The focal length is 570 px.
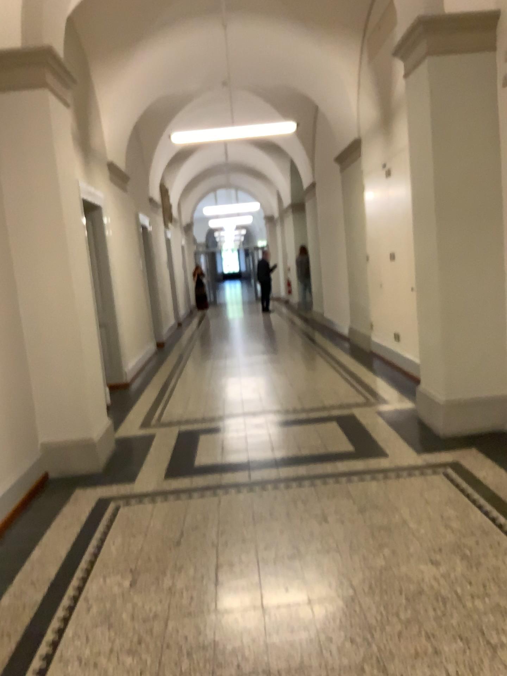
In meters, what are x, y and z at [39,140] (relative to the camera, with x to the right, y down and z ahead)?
(-1.50, -1.37, 3.98)

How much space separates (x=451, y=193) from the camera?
418cm

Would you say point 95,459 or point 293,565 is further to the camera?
point 95,459

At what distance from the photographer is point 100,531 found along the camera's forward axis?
3.24 meters

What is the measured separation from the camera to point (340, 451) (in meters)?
4.24

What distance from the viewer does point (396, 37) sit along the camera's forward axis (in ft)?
14.8

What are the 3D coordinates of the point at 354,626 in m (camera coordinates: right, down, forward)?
(0.39, 1.13, 2.22)

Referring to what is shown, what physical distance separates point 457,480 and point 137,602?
6.75 feet

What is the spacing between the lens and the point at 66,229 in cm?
408

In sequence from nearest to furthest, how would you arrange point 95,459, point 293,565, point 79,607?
point 79,607
point 293,565
point 95,459

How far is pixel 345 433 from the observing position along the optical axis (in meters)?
4.64

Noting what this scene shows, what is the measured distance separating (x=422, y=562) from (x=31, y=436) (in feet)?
9.09

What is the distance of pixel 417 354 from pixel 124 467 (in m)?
2.61

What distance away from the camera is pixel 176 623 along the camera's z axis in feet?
7.67

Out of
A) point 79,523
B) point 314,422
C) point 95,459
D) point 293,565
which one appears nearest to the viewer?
point 293,565

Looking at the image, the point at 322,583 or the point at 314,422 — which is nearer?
the point at 322,583

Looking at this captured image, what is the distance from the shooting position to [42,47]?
12.8 ft

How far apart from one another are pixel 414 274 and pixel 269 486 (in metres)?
2.12

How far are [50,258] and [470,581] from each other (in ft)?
10.8

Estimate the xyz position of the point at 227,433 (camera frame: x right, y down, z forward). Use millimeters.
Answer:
(-230, 815, 4781)

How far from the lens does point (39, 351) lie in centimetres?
411

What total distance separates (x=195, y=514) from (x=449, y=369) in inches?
89.2

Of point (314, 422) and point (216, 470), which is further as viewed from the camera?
point (314, 422)
